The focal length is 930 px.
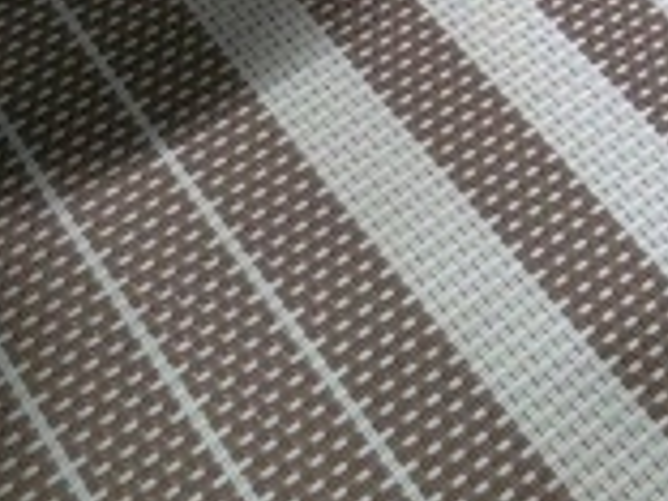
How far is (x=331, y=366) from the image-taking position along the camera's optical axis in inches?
3.73

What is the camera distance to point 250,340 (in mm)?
96

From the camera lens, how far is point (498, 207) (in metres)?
0.100

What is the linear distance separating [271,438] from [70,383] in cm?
2.1

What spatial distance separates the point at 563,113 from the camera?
4.06 inches

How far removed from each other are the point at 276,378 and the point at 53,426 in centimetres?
2.2

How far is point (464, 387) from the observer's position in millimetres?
94

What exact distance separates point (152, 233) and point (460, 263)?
3.3 centimetres

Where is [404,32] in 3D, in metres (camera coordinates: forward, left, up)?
(0.107, -0.008, 0.026)

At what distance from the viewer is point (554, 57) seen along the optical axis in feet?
0.347

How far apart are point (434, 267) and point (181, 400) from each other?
1.14 inches

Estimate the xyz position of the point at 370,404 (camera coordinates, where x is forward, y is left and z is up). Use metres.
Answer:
(0.093, -0.004, -0.015)

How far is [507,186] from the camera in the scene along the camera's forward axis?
0.330 feet

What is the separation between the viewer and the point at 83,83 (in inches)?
4.19

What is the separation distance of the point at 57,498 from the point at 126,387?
12mm

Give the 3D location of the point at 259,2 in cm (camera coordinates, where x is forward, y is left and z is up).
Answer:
(10.9, 0.9, 3.0)

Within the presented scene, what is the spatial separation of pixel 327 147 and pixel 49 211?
31 millimetres

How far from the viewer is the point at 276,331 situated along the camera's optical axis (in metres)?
0.096
